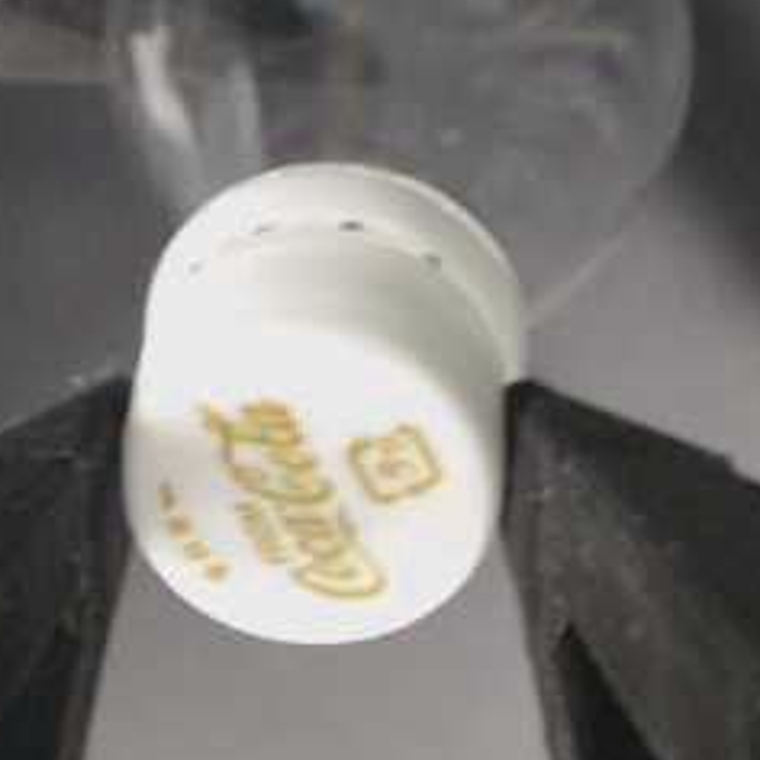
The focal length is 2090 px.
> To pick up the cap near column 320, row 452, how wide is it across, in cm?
2.7
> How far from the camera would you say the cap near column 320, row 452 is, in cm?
15.4
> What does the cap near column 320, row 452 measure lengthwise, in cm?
3.8
